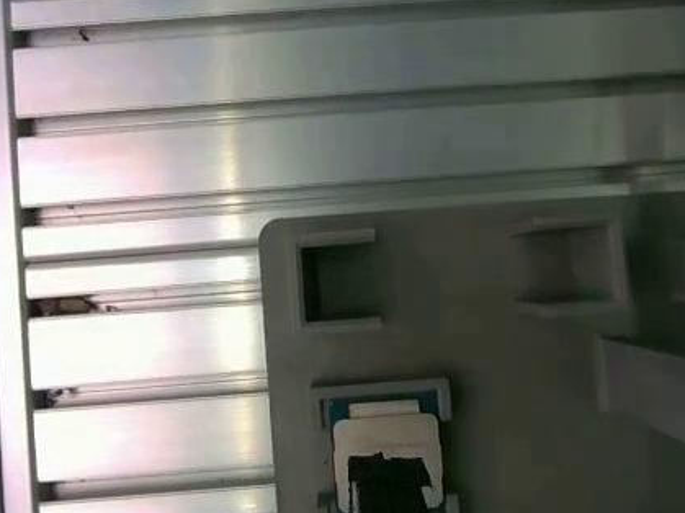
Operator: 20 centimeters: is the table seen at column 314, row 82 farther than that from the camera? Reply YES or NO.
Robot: YES
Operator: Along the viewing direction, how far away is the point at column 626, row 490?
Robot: ~27.9 centimeters
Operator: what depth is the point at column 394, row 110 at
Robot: ~28.5 centimeters
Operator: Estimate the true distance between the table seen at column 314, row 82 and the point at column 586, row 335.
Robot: ~16.2 centimeters
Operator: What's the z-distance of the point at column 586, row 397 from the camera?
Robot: ~27.9 centimeters
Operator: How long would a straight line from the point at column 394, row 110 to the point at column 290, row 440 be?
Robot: ~15.0 centimeters
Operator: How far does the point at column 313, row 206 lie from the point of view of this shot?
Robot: ~28.6 centimeters
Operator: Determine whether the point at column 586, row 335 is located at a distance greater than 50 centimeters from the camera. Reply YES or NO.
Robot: NO
